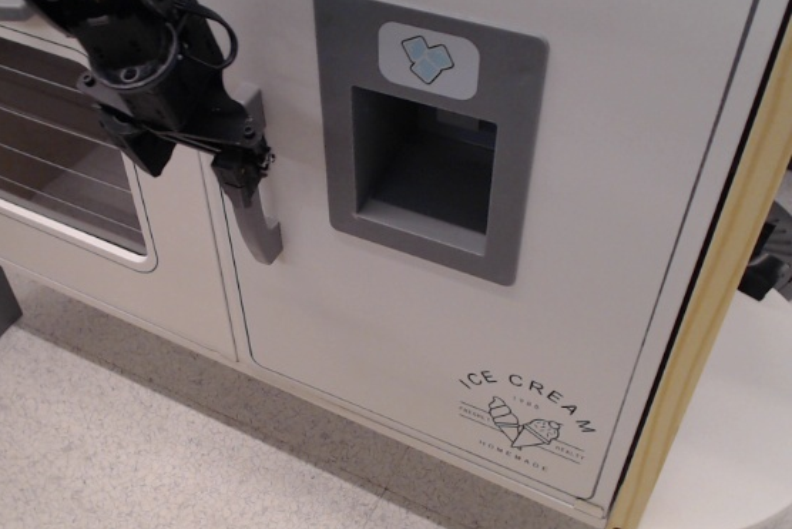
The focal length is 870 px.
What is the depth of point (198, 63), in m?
0.401
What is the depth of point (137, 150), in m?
0.454
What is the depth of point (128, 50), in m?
0.359
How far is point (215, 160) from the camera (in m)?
0.422
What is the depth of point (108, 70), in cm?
37.1
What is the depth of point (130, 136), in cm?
44.4
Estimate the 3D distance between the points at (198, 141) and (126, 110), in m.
0.038
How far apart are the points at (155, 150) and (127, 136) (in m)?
0.031
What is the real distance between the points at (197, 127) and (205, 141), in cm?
1.8
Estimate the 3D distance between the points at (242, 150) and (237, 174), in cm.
1.3
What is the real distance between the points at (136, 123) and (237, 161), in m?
0.066
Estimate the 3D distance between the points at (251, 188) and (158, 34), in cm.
11.4
